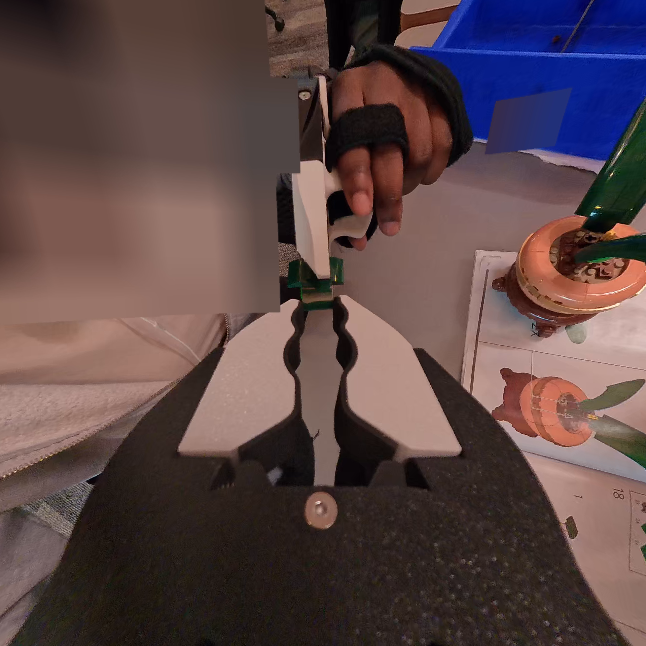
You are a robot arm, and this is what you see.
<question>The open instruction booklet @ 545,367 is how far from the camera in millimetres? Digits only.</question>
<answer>249</answer>
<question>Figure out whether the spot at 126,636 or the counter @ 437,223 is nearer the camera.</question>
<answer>spot at 126,636</answer>
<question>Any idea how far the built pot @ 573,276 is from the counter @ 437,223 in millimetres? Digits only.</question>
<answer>156</answer>
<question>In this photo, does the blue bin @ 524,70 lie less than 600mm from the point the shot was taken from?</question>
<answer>Yes.</answer>
